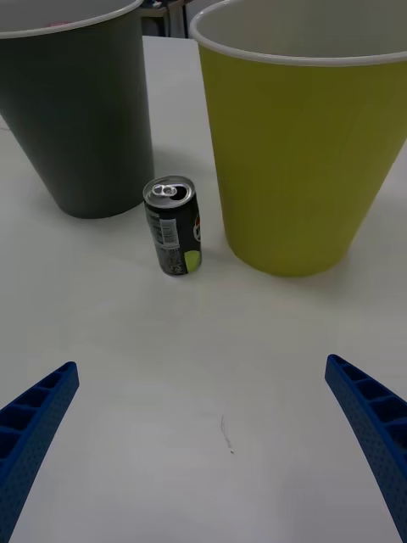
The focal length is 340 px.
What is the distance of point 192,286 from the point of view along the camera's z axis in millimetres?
378

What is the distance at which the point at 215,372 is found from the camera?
1.007ft

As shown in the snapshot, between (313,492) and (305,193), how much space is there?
9.05 inches

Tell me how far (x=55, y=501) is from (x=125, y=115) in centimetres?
38.2

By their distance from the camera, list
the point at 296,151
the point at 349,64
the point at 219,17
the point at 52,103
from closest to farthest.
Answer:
1. the point at 349,64
2. the point at 296,151
3. the point at 219,17
4. the point at 52,103

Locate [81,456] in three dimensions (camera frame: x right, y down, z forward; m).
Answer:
(-0.093, 0.144, 0.261)

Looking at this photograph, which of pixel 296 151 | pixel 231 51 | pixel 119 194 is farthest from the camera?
pixel 119 194

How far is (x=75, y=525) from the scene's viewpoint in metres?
0.229

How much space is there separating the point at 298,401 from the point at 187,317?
0.134 m

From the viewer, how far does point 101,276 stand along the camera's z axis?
39.7 cm

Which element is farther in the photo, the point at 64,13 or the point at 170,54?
the point at 170,54

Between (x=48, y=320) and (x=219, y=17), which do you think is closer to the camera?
(x=219, y=17)

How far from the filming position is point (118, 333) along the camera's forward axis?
342mm

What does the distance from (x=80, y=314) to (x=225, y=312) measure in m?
0.156

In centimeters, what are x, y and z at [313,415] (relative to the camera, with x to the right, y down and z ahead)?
(9.5, 11.8, 27.6)

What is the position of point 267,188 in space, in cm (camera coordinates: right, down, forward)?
(5.8, -7.4, 28.8)

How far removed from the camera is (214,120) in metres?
0.280

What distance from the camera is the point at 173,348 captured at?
32.7 centimetres

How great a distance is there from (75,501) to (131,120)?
0.385 metres

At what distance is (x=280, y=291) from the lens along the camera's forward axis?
14.37 inches

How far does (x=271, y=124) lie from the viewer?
0.781 ft

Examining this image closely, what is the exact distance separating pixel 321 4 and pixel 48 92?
0.932 ft

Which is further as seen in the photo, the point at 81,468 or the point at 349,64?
the point at 81,468
